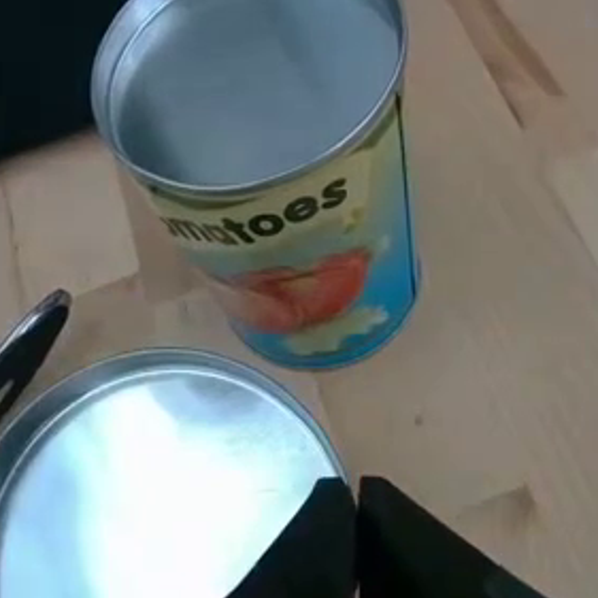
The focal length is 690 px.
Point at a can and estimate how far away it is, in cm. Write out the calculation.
Location: (243, 81)
Opposite edges: (143, 185), (405, 171)
Span in pixels = √((405 - 143)² + (185 - 171)²) = 262 px
True span ≈ 5.7 cm
Distance from the camera = focal length × true span / span in pixels = 690 × 5.7 / 262 = 15.0 cm
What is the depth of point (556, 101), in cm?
23.6
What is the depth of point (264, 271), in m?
0.163
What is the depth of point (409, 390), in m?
0.212
